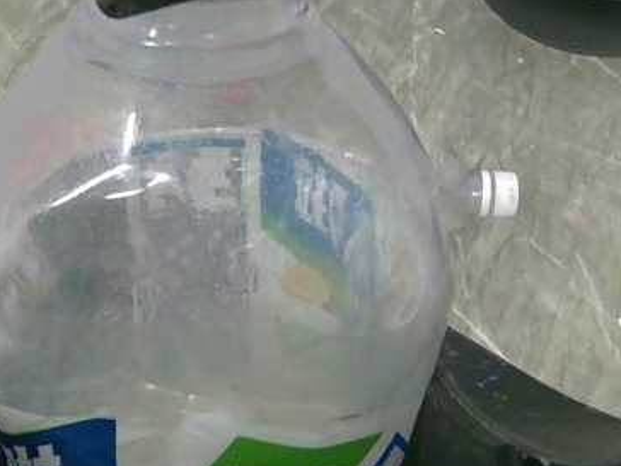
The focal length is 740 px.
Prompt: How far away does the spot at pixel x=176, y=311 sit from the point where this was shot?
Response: 0.076 meters

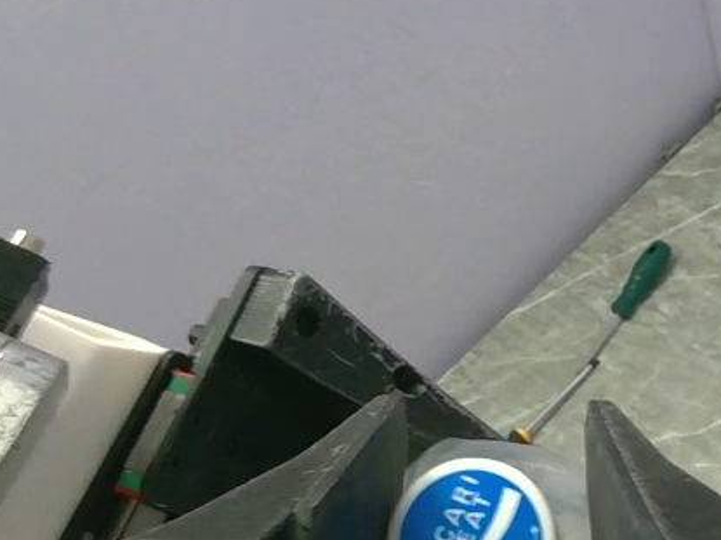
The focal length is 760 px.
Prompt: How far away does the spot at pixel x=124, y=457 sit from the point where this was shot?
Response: 0.183 meters

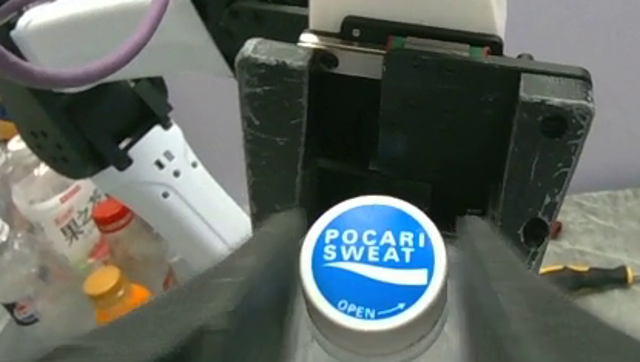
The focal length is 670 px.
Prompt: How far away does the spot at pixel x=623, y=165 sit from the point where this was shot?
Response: 0.764 meters

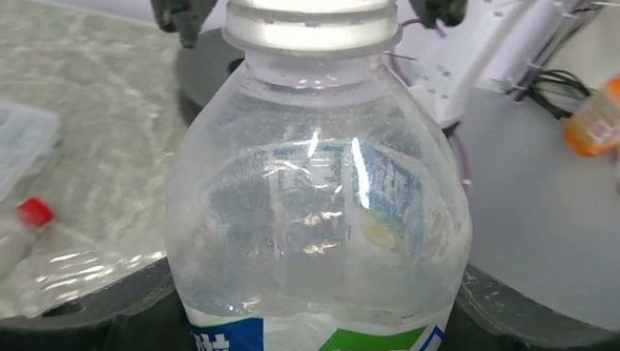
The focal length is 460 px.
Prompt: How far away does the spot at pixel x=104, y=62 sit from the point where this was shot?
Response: 0.717 meters

